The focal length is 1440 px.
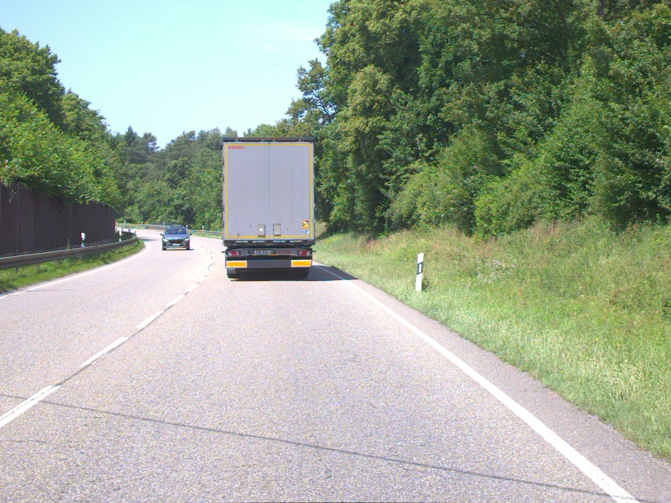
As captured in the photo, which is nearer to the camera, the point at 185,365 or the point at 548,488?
the point at 548,488

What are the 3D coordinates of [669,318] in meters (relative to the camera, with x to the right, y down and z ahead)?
(5.19, 1.04, 22.32)

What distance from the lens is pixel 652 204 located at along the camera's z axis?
32.4 metres

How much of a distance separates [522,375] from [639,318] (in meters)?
7.58

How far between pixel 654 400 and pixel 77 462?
483 cm

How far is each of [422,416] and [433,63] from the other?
64118 mm

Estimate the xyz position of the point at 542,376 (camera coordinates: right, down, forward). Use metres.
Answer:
(2.09, 1.25, 14.52)

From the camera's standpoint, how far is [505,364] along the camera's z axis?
15.9m

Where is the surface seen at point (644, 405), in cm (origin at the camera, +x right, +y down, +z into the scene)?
(245, 122, 1143)

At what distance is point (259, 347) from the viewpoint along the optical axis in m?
18.2

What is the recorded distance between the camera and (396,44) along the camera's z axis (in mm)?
73823

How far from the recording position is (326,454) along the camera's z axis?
31.8 ft

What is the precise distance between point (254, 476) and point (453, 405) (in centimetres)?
385

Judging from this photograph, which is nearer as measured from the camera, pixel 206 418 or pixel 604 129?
pixel 206 418

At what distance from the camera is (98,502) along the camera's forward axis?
794cm

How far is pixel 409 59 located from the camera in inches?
2920

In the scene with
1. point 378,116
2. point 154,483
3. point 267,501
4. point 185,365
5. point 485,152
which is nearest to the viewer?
point 267,501

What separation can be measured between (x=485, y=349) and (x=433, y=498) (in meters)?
10.0

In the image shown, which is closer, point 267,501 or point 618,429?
point 267,501

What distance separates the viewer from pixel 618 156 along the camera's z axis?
31781 millimetres

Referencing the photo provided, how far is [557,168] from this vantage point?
39.7 metres

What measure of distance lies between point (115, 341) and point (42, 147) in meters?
39.6

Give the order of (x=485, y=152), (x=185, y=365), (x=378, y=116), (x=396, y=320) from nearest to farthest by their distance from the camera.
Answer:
(x=185, y=365)
(x=396, y=320)
(x=485, y=152)
(x=378, y=116)
